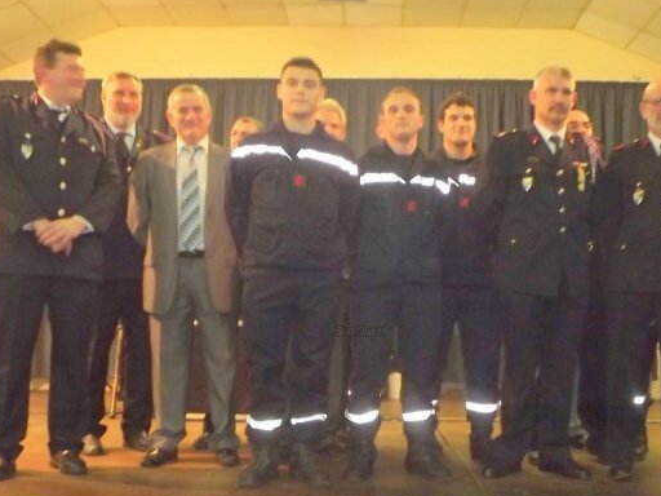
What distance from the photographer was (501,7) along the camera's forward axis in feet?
26.5

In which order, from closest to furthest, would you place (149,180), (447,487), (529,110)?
1. (447,487)
2. (149,180)
3. (529,110)

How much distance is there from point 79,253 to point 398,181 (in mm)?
1291

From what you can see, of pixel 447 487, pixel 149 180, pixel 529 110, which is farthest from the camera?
pixel 529 110

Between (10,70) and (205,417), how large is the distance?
6085 millimetres

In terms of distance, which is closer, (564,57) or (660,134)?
(660,134)

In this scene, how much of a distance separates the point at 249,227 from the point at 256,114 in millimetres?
5646

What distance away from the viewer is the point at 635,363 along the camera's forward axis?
3281mm

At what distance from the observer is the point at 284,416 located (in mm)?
3278

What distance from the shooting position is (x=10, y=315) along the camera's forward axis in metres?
3.17

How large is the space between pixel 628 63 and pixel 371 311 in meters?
6.46

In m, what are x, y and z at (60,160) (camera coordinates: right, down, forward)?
(-1.05, -0.34, 3.29)

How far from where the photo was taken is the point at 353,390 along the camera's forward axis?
3.29 m

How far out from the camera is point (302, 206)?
3152 millimetres

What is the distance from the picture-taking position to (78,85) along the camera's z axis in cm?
337

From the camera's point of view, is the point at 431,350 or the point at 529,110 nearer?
the point at 431,350

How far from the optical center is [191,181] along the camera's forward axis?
143 inches

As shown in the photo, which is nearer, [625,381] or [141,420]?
[625,381]

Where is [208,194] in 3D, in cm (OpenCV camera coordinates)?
(-52, -23, 362)

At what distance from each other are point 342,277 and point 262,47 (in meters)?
5.90

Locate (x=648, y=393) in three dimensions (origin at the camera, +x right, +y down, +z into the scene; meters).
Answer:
(1.36, 0.62, 3.53)

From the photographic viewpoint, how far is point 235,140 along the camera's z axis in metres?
4.38

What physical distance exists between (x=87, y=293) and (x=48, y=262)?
0.68 feet
